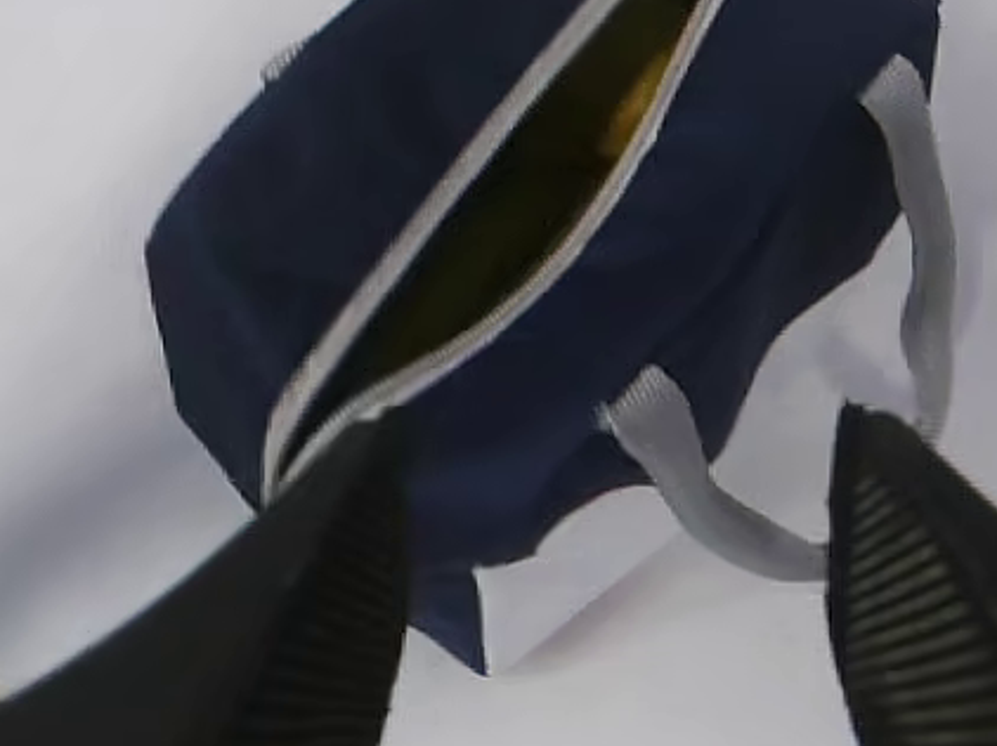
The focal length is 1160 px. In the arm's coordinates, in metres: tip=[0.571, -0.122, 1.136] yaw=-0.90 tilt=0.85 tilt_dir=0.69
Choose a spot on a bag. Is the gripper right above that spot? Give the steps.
Bag: at (627, 256)
Spot straight below the gripper: (613, 692)
Offset right in the image ≈ 0.004 m
Offset up in the image ≈ 0.091 m
Image right, in the arm's axes = (cos(yaw), sin(yaw)) = (cos(-0.90), sin(-0.90)) = (0.622, -0.783)
Image up, in the arm's axes = (-sin(yaw), cos(yaw)) = (0.783, 0.622)
Move = offset right × image right + offset up × image up = 0.004 × (0.622, -0.783) + 0.091 × (0.783, 0.622) = (0.074, 0.053) m
Target = tip + move = (0.571, -0.122) + (0.074, 0.053) = (0.645, -0.069) m
Distance to move = √(0.074² + 0.053²) = 0.091 m
Lined up (within 0.02 m)? 0.091 ≥ 0.02, so no
